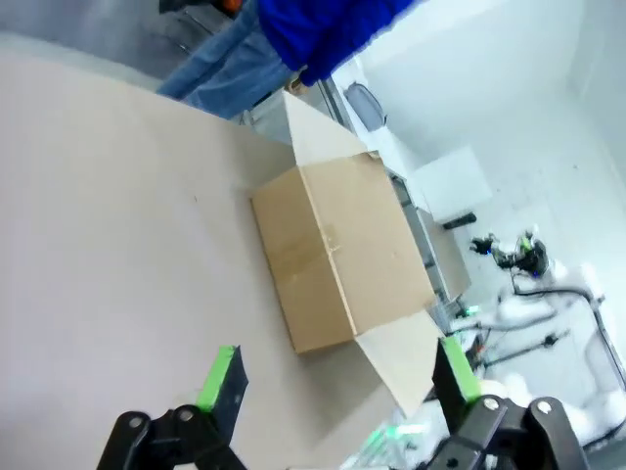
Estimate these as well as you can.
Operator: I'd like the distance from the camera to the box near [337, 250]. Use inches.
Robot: 18.4in
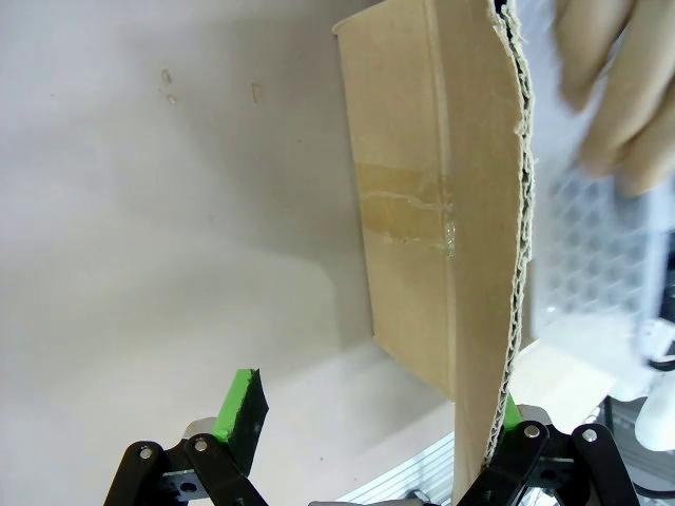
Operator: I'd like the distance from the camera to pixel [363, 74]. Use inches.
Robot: 8.5in
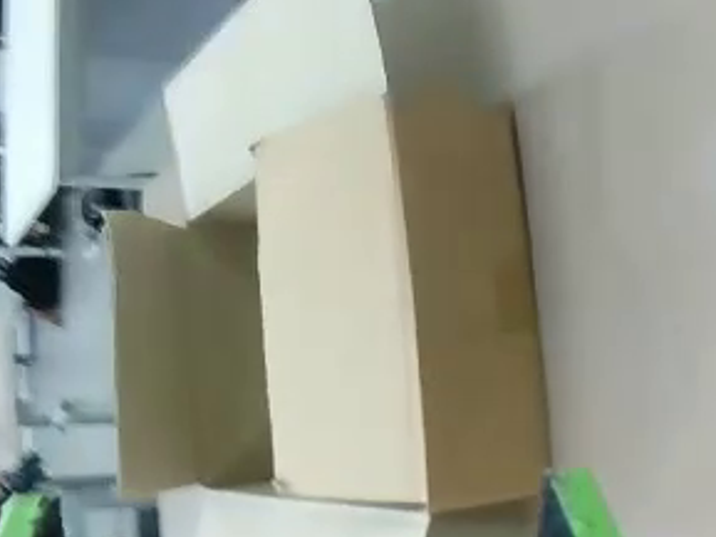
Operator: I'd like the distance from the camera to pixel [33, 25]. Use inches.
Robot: 82.7in
